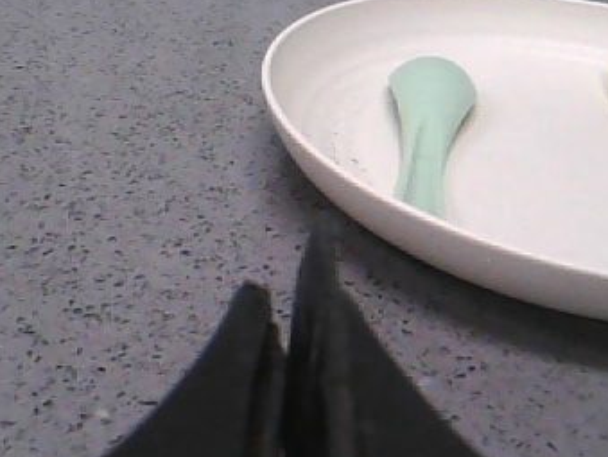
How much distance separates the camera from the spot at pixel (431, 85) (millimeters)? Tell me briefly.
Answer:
Its depth is about 338 millimeters.
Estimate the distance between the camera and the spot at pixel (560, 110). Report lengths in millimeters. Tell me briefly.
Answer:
That's 363 millimeters.
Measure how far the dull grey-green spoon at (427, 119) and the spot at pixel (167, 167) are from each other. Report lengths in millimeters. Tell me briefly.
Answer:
About 97 millimeters.
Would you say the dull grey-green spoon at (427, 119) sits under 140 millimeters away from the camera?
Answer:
no
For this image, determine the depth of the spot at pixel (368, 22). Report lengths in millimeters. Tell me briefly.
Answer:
Approximately 374 millimeters.
